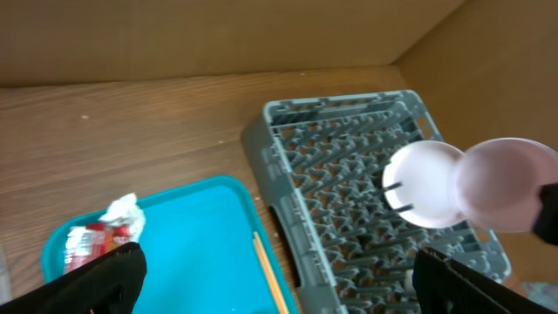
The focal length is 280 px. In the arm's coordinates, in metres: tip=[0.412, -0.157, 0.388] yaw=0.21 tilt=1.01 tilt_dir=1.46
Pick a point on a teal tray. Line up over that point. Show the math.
Teal tray: pixel (204, 278)
Going straight down, the gripper lands at: (154, 290)
Gap right in the image ~ 0.070 m
Gap up in the image ~ 0.019 m
Image right, in the arm's axes = (cos(yaw), sin(yaw)) = (cos(0.21), sin(0.21)) = (0.978, 0.208)
Image up, in the arm's axes = (-sin(yaw), cos(yaw)) = (-0.208, 0.978)
Move = gap right * image right + gap up * image up = 0.070 * (0.978, 0.208) + 0.019 * (-0.208, 0.978) = (0.065, 0.033) m
Goal = tip + move = (0.412, -0.157) + (0.065, 0.033) = (0.477, -0.124) m
Length of the move = sqrt(0.065**2 + 0.033**2) = 0.073 m
Lined up to begin with (within 0.02 m)? 0.073 >= 0.02, so no
